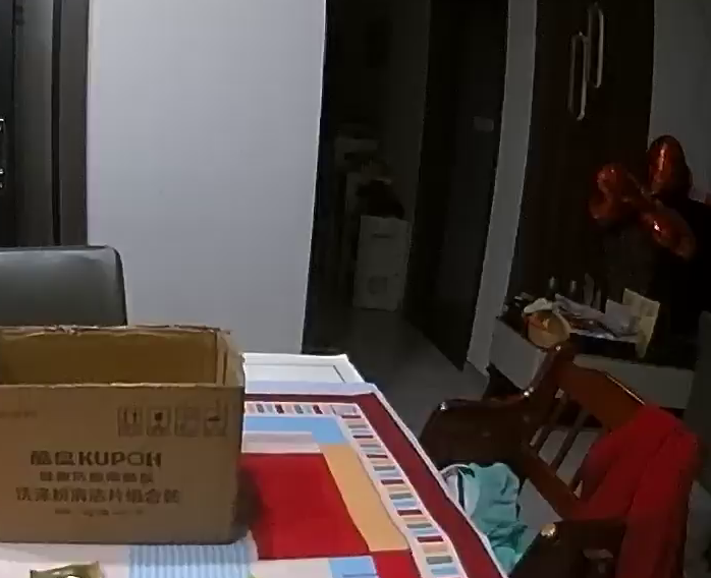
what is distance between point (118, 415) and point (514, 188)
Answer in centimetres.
My estimate is 262.0 cm.
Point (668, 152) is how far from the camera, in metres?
2.723 m from the camera.
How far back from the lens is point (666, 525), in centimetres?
I'd say 69.1 cm.
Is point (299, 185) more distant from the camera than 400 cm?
No.
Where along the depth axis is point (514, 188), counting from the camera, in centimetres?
About 282.3 cm from the camera.
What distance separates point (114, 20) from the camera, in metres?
That's 1.437 m.
